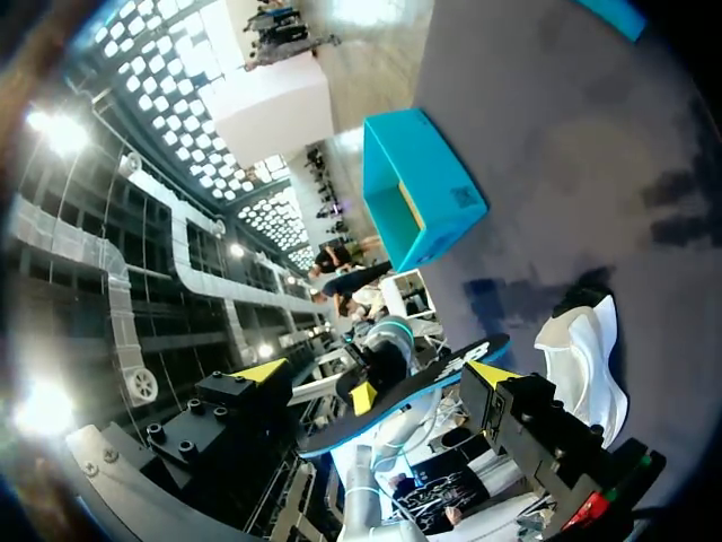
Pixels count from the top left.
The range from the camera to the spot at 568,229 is two hundred forty-four millimetres.
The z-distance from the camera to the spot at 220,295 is five thousand three hundred sixty-four millimetres.
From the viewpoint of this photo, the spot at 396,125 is four hundred thirty-five millimetres away.
